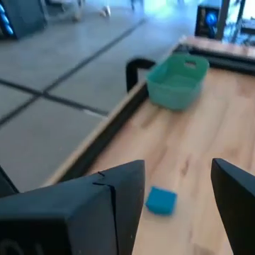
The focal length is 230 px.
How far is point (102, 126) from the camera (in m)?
0.44
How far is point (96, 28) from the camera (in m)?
3.31
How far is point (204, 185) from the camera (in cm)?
35.9
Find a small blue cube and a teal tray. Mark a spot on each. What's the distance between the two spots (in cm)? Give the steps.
Small blue cube: pixel (161, 200), depth ≈ 31.8 cm
Teal tray: pixel (176, 81), depth ≈ 57.3 cm
Difference across the image ≈ 22.2 cm
Depth difference = 57.3 - 31.8 = 25.5 cm
Straight-line distance = √(difference across the image² + depth difference²) = √(22.2² + 25.5²) = 33.8 cm
